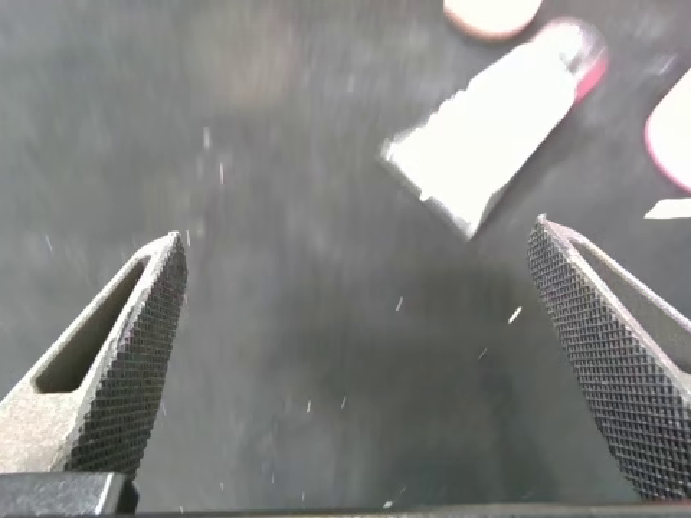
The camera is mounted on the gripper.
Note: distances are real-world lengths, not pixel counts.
**Any idea how far pixel [556, 393] is from pixel [75, 163]?**
around 29.0 cm

**What's the distance to pixel [308, 428] from the camera position?**
around 21.2 cm

**Work out how far pixel [107, 452] is from the camera's viewpoint.**
around 7.5 cm

**Please report the distance between the lens and pixel [556, 393].**
around 22.9 cm

